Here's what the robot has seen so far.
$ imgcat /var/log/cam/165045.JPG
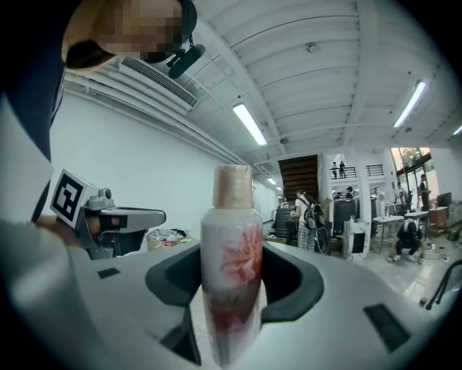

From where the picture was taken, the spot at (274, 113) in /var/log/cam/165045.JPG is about 1.8 metres away.
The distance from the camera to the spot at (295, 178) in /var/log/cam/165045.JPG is 3.6 metres.
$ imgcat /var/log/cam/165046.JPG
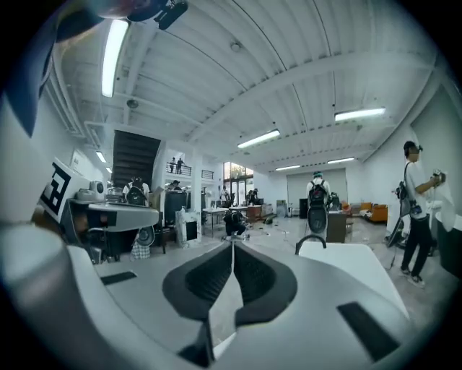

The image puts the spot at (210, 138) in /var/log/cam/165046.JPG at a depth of 3.1 metres.
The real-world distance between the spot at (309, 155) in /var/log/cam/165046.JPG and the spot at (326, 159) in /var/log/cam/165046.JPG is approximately 0.7 metres.
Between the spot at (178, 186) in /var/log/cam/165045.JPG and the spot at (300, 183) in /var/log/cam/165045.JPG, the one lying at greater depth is the spot at (300, 183) in /var/log/cam/165045.JPG.
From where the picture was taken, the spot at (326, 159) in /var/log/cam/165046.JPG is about 3.5 metres away.
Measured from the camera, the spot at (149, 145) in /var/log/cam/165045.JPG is 1.6 metres away.
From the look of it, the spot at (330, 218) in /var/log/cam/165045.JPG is 2.1 metres from the camera.
